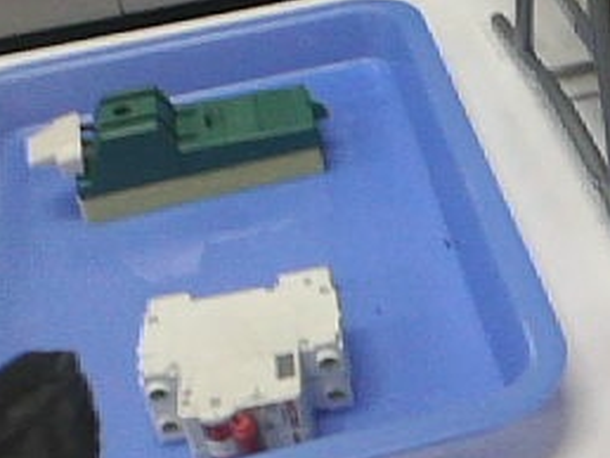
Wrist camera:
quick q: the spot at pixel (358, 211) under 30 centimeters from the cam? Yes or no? no
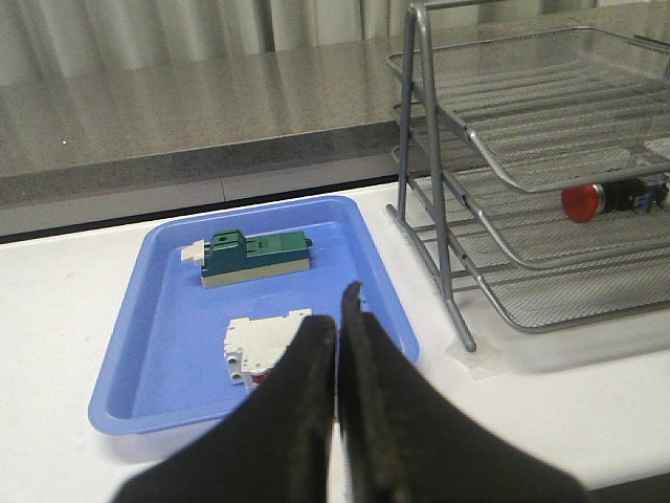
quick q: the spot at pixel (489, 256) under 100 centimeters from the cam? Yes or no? yes
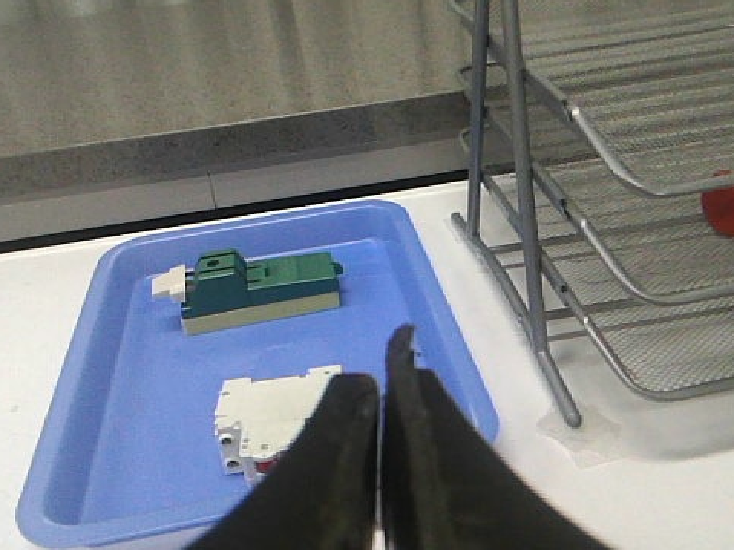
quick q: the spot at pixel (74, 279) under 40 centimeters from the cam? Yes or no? no
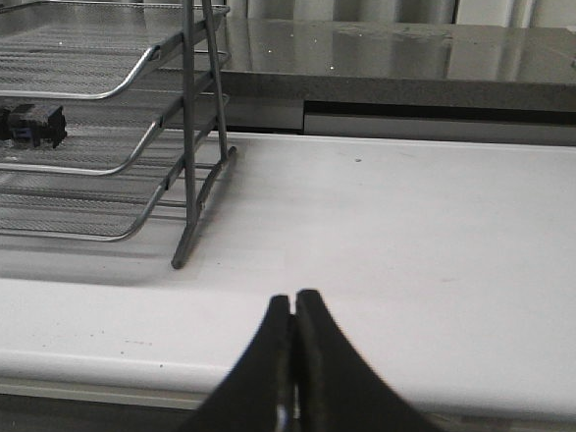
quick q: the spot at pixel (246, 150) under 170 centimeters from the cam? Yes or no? yes
